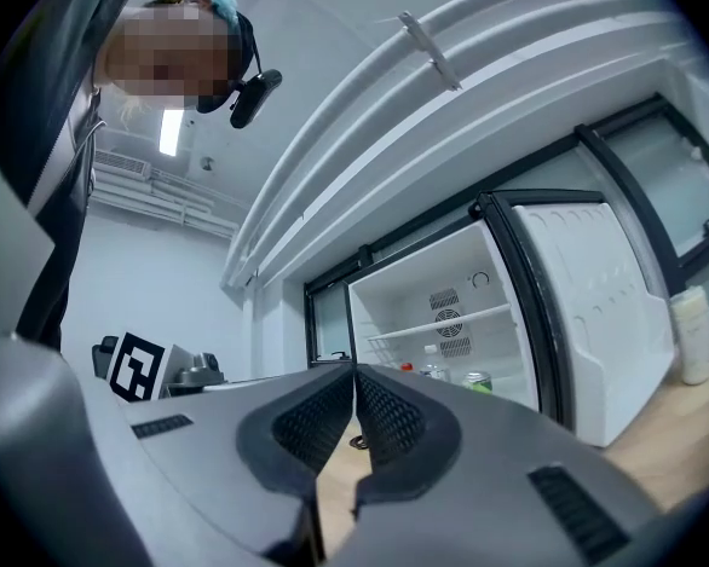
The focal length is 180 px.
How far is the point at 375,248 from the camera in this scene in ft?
4.600

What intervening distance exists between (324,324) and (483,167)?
5.730 ft

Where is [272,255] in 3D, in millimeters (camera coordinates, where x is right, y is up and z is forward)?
(-861, 289, 1821)

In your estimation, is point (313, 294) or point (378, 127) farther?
point (313, 294)

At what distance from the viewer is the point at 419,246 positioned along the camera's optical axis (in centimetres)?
37.7

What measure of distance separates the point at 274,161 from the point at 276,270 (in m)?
1.389

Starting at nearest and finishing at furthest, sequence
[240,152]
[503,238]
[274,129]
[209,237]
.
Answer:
[503,238]
[274,129]
[240,152]
[209,237]

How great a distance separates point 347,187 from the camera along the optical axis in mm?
1135

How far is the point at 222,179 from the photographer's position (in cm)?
199.3

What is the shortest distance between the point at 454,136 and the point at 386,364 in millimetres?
1118

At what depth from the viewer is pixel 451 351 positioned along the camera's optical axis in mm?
473

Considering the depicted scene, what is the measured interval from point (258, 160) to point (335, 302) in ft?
6.644

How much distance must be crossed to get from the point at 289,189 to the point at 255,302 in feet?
5.166

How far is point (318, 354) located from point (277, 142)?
241.3 cm

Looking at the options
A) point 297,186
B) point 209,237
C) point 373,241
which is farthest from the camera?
point 209,237

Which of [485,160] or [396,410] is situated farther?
[485,160]

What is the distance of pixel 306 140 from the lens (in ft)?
2.499

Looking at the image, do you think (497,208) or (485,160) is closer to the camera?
(497,208)

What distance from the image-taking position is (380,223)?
116.5cm

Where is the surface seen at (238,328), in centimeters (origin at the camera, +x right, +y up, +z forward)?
(-150.7, -59.2, 213.9)

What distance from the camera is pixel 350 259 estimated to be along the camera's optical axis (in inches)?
60.38

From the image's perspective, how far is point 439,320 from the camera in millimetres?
505

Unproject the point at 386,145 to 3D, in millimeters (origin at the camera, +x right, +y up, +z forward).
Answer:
(179, 778, 870)
